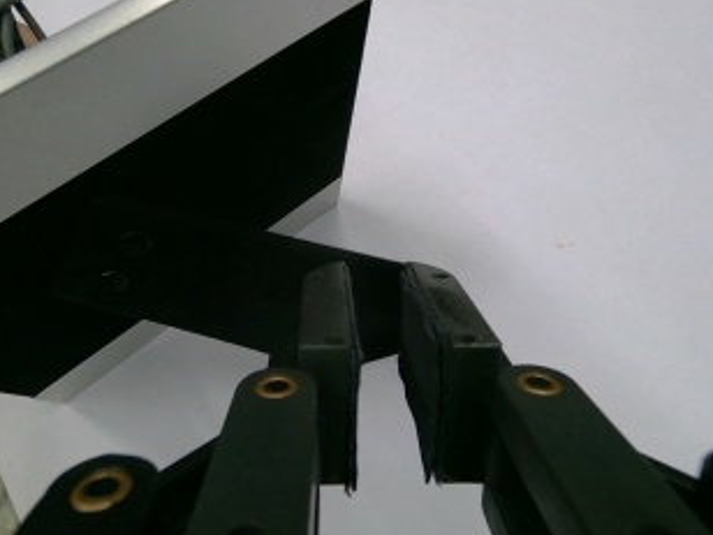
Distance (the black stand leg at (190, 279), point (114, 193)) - 1.3 inches
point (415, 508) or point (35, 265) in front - point (35, 265)
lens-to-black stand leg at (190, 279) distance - 4.8 inches
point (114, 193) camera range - 5.2 inches
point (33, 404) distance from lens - 8.2 inches
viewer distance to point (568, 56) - 11.8 inches
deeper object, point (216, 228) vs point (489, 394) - point (216, 228)
